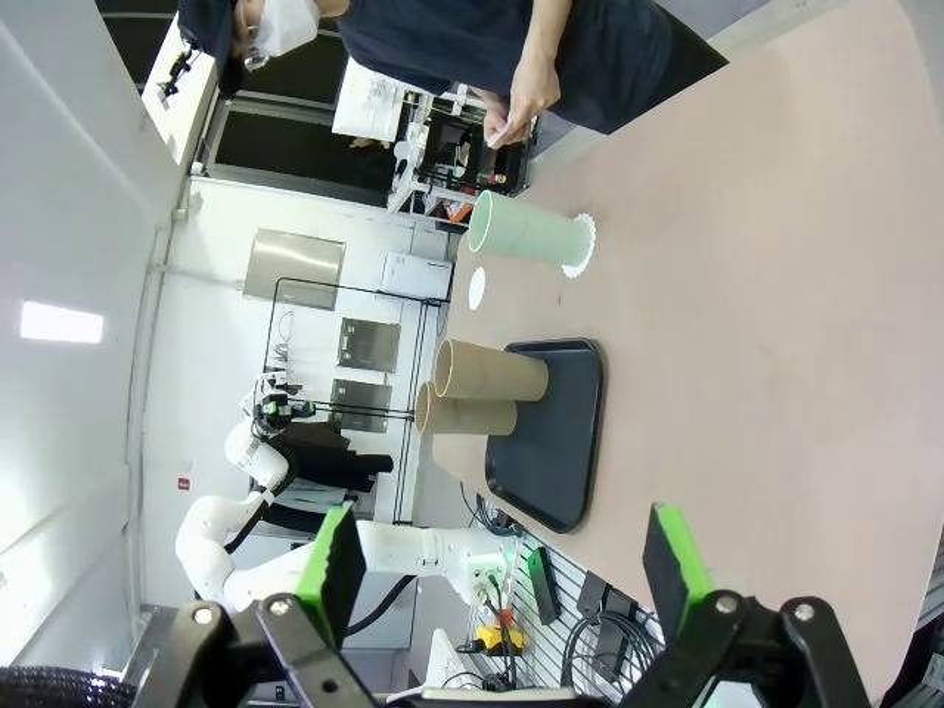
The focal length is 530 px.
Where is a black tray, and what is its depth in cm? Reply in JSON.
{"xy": [539, 468], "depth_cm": 78.5}
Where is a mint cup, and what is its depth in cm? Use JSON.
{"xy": [506, 227], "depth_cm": 67.7}
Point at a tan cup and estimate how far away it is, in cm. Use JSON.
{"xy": [469, 369], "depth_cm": 74.1}
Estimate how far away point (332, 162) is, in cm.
450.5
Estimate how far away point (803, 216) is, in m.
0.384
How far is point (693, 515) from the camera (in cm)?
47.4
